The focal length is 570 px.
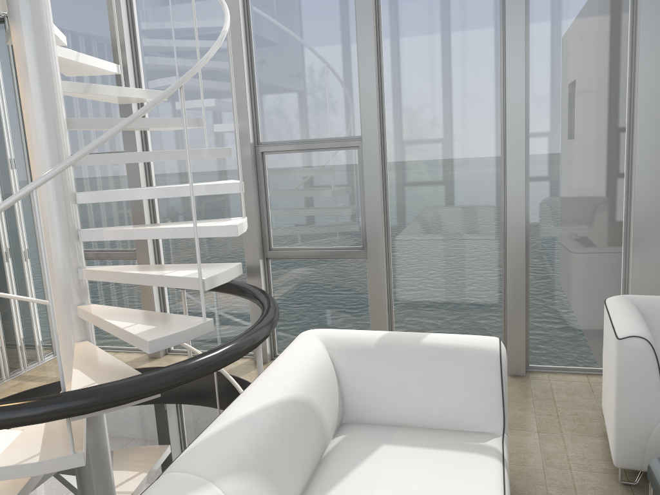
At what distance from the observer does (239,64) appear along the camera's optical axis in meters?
3.93

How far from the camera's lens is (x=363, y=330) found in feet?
8.69

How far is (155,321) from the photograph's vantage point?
269 cm

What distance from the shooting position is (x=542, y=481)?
8.57 ft

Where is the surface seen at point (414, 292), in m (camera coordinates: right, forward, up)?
(0.59, 4.00, -0.31)

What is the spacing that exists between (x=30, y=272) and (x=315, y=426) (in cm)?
332

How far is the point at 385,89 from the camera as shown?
3804 mm

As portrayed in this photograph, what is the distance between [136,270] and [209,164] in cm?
151

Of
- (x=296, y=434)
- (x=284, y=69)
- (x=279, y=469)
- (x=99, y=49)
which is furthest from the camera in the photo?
(x=99, y=49)

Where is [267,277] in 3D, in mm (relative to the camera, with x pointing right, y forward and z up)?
(-468, 4254, -223)

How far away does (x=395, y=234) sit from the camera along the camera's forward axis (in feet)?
13.0

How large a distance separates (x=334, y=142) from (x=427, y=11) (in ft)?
3.34

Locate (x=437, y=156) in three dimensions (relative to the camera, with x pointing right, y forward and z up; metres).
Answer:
(0.71, 3.79, 0.60)

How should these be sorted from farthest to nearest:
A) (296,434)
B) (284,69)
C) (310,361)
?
(284,69) → (310,361) → (296,434)

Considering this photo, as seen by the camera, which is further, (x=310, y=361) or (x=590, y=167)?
(x=590, y=167)

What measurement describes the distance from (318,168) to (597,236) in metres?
1.89

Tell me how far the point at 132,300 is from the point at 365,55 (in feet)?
8.73

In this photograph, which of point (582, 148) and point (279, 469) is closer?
point (279, 469)

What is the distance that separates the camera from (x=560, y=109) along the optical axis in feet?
11.6

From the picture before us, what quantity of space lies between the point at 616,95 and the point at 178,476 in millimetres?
3246

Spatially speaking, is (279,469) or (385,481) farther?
(385,481)

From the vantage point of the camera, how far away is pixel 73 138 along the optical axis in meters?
4.52

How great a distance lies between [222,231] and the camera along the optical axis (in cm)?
293
